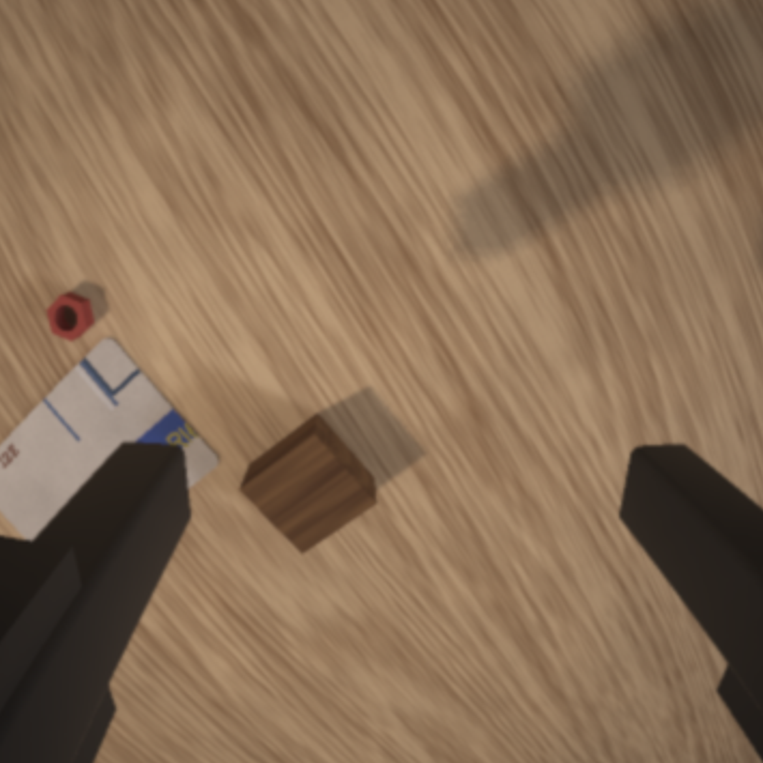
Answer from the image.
> sideways + vertical offset from gripper axis to pixel (463, 716)
In inches, please. Roughly is fine. Format: JSON Count right and up as positive.
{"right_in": 1, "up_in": -6}
> How far forward along the tool axis does the block seen at (310, 484) sit relative to the gripper's fingertips in inches? Roughly is fine. Format: JSON
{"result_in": 2}
> How far in the gripper's pointing direction does the nut seen at (59, 317) lie beyond the fingertips in inches? Roughly is fine. Format: JSON
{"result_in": 3}
> how far the card seen at (82, 437) from gripper fingers
In inches, please. Roughly is fine. Format: JSON
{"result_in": 5}
> Hey, is pixel (46, 99) within 10 inches of your fingertips right now? Format: JSON
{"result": true}
> need to line up on the nut seen at (59, 317), how much each way
In inches, please. Roughly is fine. Format: JSON Use signs: + is right and up.
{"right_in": -4, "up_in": 1}
> Check: the block seen at (310, 484) lies to the left of the end effector? Format: JSON
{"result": true}
